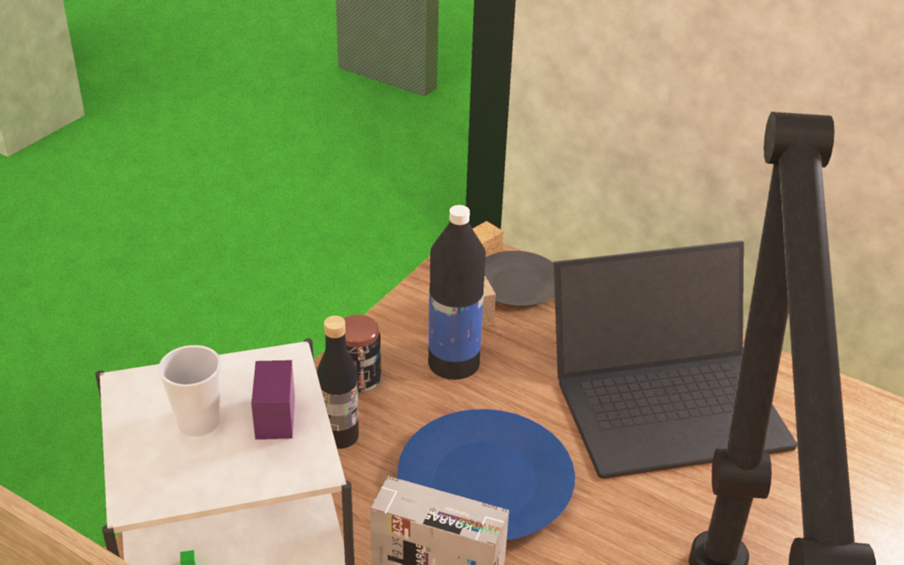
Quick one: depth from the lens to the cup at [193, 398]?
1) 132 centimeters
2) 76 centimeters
1) 132 centimeters
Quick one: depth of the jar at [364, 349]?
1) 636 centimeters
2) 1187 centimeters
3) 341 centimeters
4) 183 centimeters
4) 183 centimeters
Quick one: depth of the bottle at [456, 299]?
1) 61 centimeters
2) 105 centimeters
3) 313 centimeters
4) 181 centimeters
4) 181 centimeters
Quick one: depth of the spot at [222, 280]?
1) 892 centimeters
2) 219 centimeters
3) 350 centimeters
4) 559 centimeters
3) 350 centimeters
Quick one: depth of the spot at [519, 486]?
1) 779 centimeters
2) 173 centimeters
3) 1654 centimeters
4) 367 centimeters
2) 173 centimeters
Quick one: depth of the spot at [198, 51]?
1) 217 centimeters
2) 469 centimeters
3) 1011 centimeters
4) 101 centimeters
2) 469 centimeters
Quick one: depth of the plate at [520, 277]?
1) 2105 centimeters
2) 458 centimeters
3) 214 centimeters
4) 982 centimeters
3) 214 centimeters
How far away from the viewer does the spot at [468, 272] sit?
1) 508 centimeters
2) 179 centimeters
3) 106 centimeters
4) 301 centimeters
2) 179 centimeters
